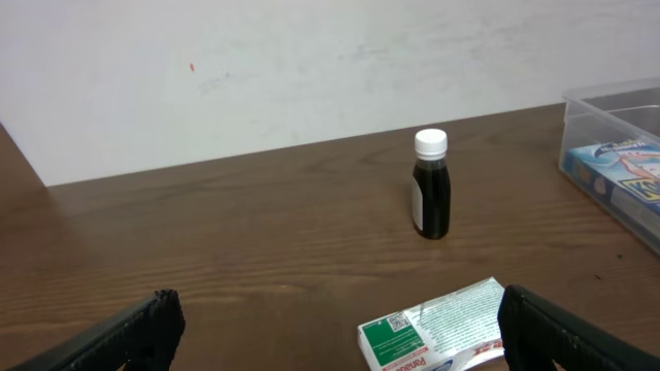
What distance is the container at (611,142) from the robot's fingertips?
A. 8.9 inches
B. 14.6 inches
Answer: B. 14.6 inches
How far into the scene is the bottle, counting from the camera?
A. 7.0 inches
B. 13.0 inches
Answer: B. 13.0 inches
Tell me the sideways offset of the bottle relative to the end effector.
A. left: 3.9 inches
B. right: 3.9 inches
Answer: B. right: 3.9 inches
